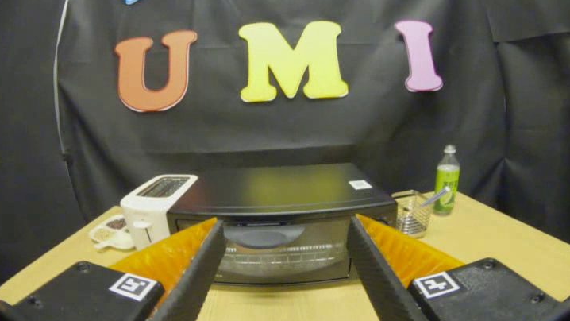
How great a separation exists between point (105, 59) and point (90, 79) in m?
0.101

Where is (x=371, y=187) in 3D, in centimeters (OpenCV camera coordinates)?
(13.7, 5.2, 39.4)

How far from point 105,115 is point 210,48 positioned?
0.454 meters

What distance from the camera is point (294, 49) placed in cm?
74.1

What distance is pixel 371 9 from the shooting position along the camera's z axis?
0.716 meters

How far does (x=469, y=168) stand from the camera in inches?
31.14

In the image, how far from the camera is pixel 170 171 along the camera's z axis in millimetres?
766

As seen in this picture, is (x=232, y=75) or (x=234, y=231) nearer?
(x=234, y=231)

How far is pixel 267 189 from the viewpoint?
419mm

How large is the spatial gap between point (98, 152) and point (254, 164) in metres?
0.570

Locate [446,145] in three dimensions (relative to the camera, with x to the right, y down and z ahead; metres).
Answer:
(0.585, -0.042, 0.794)

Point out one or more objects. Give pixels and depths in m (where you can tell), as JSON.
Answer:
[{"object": "small white dish", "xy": [110, 232], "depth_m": 0.502}, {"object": "green-labelled bottle", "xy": [447, 180], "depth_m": 0.518}, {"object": "black toaster oven", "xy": [281, 194], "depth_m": 0.393}, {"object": "wire basket", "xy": [412, 214]}, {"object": "white slot toaster", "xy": [158, 206], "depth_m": 0.400}, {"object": "wooden table", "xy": [511, 242]}]

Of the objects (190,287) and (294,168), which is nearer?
(190,287)

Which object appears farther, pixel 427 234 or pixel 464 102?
pixel 464 102

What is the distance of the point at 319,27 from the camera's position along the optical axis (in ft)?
2.399

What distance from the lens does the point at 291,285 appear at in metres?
0.396

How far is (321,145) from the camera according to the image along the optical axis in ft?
2.571

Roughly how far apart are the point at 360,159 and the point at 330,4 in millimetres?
622
